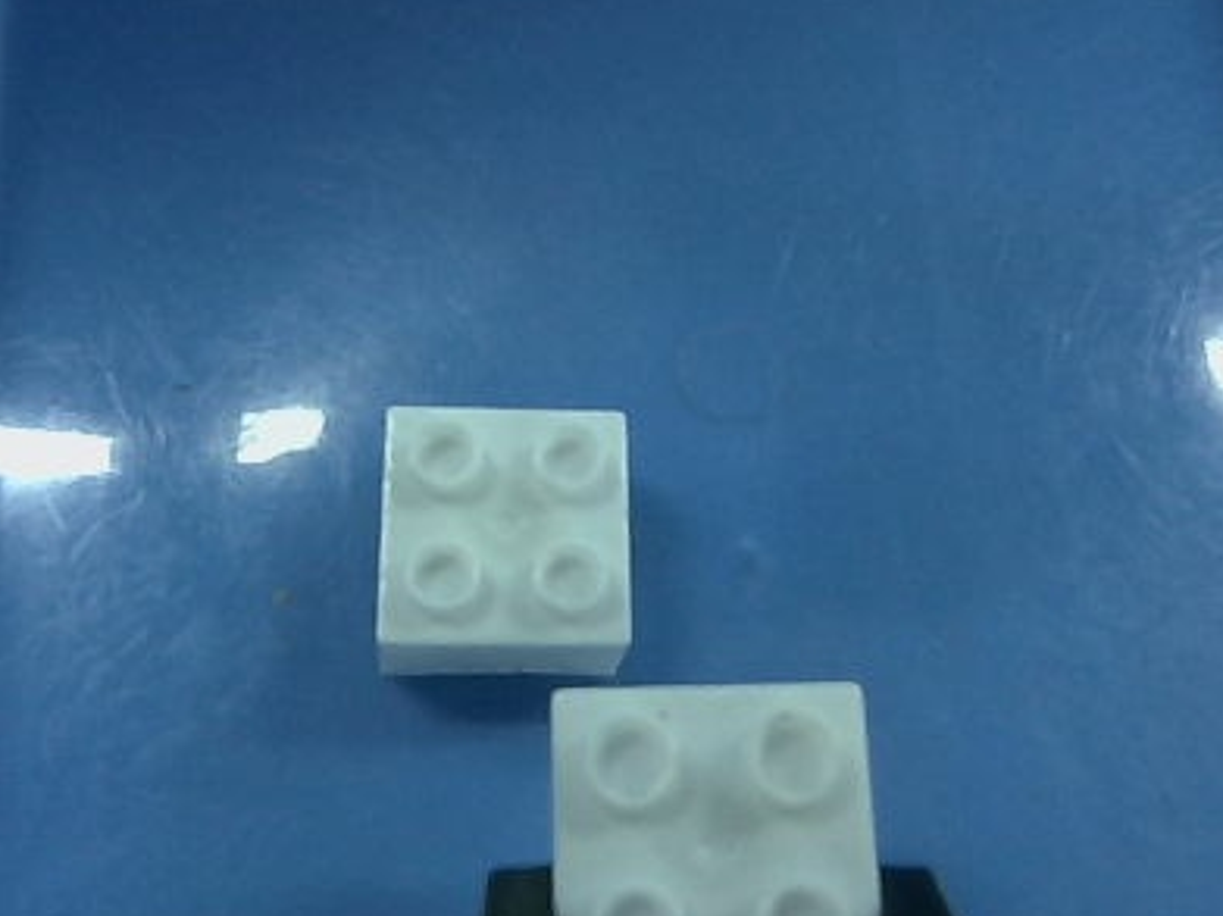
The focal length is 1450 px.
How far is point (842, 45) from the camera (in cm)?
24.3
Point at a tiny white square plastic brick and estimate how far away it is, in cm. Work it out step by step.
Position in the image: (505, 498)
Edges: (503, 669), (506, 409)
Apparent size = √((506 - 503)² + (669 - 409)²) = 260 px
Real size ≈ 3.4 cm
Depth = focal length · real size / apparent size = 1450 · 3.4 / 260 = 19.0 cm
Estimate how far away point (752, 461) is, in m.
0.215
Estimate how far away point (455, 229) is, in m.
0.223
